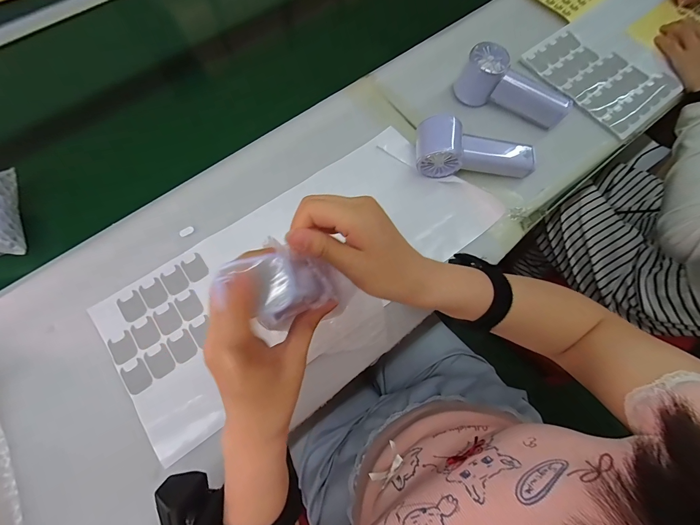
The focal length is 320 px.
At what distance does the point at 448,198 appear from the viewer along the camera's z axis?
1.341 ft

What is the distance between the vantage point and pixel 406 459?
0.311m

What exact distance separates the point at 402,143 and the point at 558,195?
22.3 cm

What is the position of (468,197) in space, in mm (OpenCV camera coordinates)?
(149, -82, 397)

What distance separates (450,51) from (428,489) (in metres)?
0.606

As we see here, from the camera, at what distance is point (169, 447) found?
0.316 m

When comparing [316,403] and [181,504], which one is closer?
[181,504]

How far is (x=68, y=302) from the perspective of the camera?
35.1cm

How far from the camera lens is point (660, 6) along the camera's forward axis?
20.54 inches

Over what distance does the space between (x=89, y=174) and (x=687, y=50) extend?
896 millimetres

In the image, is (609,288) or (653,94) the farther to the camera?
(609,288)

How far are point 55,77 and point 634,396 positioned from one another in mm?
931

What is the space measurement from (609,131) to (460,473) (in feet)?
1.654

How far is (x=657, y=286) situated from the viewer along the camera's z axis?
55.0cm

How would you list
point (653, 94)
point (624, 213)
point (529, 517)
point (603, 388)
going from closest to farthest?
1. point (529, 517)
2. point (603, 388)
3. point (653, 94)
4. point (624, 213)

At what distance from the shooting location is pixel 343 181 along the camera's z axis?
1.390 feet

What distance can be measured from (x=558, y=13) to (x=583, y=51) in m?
0.086

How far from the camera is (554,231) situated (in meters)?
0.669

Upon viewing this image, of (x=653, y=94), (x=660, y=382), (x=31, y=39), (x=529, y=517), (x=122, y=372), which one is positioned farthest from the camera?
(x=31, y=39)

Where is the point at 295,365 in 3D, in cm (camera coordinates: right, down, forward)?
(-3.7, 6.9, 21.3)

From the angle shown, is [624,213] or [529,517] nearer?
[529,517]

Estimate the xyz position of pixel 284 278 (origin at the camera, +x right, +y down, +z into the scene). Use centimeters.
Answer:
(-3.4, 0.8, 16.4)

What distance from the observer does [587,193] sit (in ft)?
2.069
